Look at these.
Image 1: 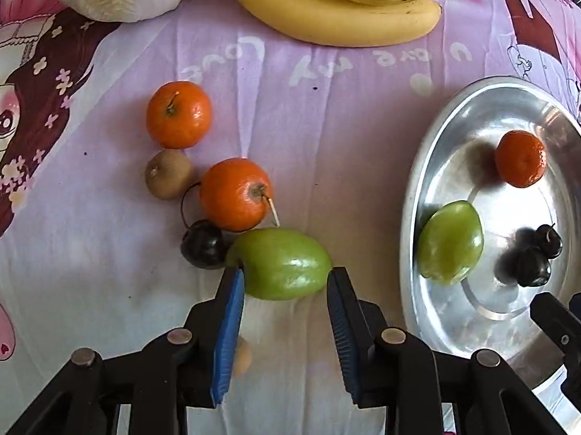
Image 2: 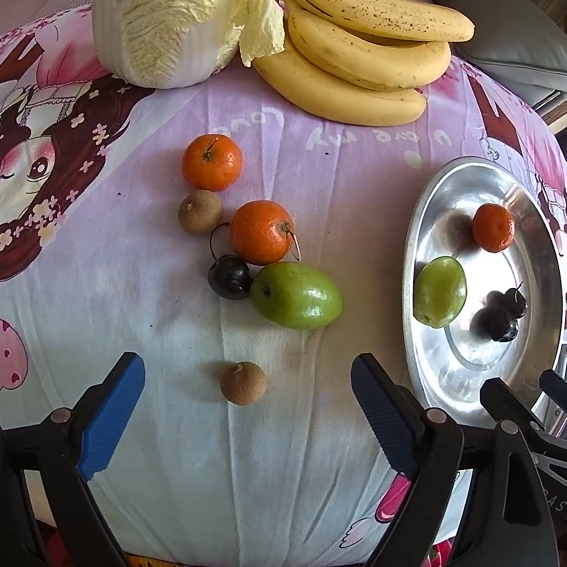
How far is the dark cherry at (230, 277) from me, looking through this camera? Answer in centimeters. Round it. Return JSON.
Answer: {"result_cm": 16}
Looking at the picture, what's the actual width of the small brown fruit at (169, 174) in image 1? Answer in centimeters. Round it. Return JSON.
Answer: {"result_cm": 3}
